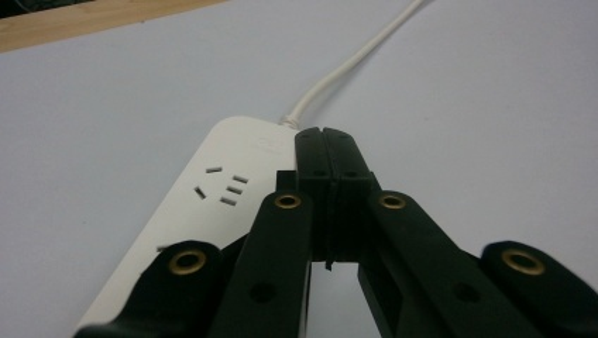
estimated depth of the point at column 19, row 26 (mm): 272
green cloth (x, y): Not in the image
strip pixel: column 212, row 189
measured depth of the point at column 325, row 209 (mm): 87
